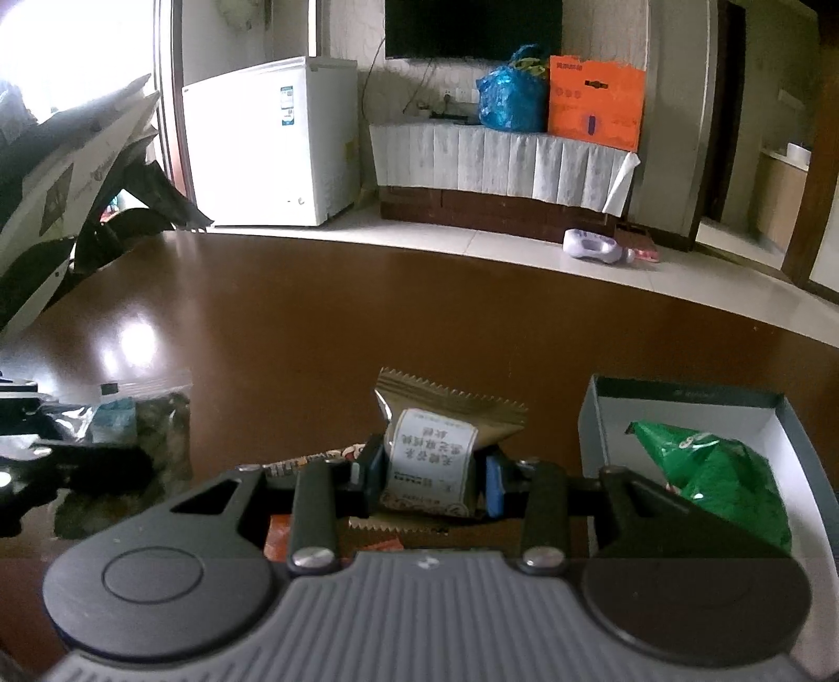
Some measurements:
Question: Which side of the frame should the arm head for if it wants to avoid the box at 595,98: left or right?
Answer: left

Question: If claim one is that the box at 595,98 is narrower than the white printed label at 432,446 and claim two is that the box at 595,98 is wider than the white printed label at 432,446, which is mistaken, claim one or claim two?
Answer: claim one

